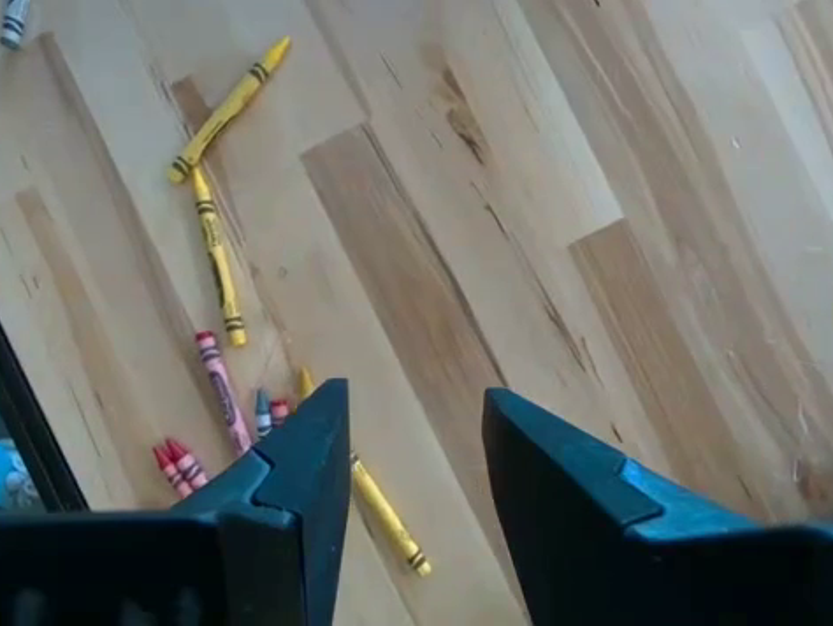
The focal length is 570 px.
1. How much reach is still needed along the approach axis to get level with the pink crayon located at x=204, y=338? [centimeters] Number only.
17.4
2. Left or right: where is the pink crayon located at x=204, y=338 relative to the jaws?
left
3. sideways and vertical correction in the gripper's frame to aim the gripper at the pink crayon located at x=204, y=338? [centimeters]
left by 9.9 / down by 6.1
